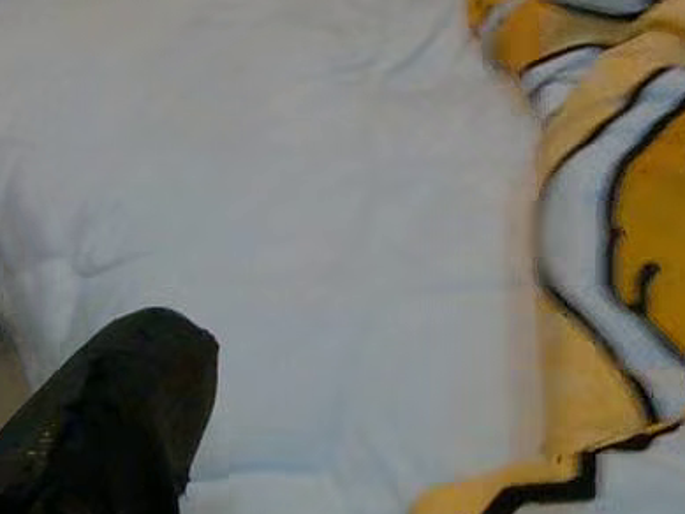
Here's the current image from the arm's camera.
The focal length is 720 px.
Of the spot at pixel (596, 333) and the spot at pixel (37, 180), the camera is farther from the spot at pixel (37, 180).
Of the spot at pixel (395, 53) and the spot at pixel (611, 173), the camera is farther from the spot at pixel (395, 53).
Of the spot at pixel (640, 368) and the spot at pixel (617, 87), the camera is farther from the spot at pixel (617, 87).
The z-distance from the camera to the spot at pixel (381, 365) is 0.299 meters.
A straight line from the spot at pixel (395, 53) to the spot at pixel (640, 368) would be 0.408 meters long.
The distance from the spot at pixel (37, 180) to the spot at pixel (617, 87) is 0.443 meters.
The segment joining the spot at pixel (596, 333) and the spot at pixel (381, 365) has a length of 0.097 meters.
